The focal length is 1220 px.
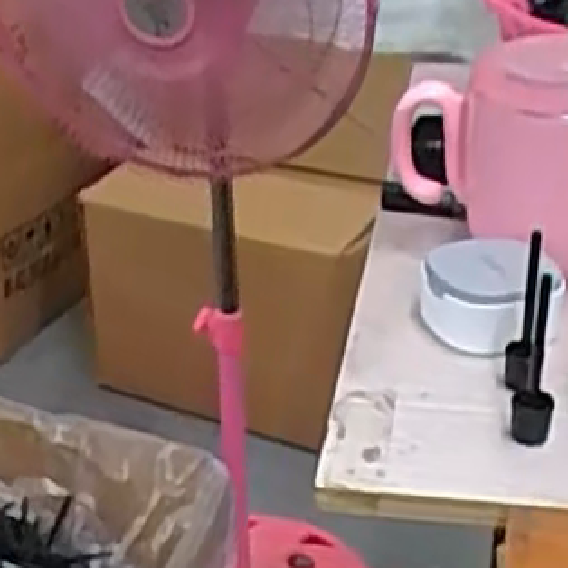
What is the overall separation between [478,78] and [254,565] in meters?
0.961

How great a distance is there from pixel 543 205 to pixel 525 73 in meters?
0.066

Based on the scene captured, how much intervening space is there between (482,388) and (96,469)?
49.9cm

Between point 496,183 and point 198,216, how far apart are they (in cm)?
98.9

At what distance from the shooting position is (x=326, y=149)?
5.276 feet

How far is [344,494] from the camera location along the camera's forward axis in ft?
1.337

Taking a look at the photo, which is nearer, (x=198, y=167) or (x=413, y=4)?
(x=198, y=167)

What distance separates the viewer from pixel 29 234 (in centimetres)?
177.8

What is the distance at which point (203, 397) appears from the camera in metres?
1.739

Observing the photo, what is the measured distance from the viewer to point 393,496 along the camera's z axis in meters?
0.405

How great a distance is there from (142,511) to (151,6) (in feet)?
1.293

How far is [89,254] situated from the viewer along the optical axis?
1.693 m

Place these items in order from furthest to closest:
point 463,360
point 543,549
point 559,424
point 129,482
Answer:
point 129,482
point 463,360
point 559,424
point 543,549

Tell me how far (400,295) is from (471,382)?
0.228 feet

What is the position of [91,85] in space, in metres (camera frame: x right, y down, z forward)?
(-0.167, -0.173, 1.087)

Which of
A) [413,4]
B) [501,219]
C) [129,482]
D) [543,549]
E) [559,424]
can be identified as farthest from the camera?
[413,4]

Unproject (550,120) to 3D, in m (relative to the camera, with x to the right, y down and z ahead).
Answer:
(0.108, -0.066, 0.491)

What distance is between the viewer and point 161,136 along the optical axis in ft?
3.605

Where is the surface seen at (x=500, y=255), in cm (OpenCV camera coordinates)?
(8.7, -1.1, 49.1)

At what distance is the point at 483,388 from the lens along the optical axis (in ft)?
1.525

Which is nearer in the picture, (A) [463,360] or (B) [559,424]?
(B) [559,424]

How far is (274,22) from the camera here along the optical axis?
1262mm

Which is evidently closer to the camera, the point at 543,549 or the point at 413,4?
the point at 543,549
